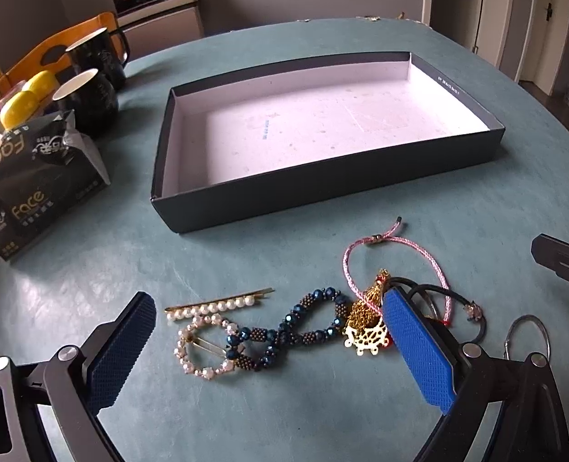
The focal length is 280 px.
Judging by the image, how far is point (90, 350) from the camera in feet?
0.214

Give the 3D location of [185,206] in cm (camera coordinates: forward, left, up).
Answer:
(17.0, 6.3, 1.5)

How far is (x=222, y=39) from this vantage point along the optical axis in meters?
0.447

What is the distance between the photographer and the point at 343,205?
198 mm

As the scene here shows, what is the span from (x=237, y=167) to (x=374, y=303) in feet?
0.502

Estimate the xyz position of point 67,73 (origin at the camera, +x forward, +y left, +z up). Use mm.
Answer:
(493, 582, 417)

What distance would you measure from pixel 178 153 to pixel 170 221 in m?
0.089

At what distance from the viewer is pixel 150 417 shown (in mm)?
122

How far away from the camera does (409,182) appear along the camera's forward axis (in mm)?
205

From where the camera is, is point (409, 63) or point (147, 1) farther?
point (147, 1)

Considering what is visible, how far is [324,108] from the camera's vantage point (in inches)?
10.42

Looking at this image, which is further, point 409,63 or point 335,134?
point 409,63

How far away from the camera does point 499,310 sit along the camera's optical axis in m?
0.139

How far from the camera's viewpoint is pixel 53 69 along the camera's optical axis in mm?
465

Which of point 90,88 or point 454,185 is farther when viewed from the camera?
point 90,88

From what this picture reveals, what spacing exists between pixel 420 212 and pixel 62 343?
0.928ft

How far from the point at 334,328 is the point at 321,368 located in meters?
0.023

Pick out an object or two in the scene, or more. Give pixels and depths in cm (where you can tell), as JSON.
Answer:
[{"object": "black tissue pack", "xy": [37, 186], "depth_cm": 17.3}, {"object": "blue beaded bracelet", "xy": [292, 330]}, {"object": "empty dark box", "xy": [314, 183], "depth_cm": 18.1}, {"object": "pink cord bracelet", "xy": [394, 243]}, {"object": "pearl bar pin", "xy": [219, 303], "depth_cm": 15.9}, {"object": "gold pendant", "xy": [367, 330], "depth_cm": 13.7}]
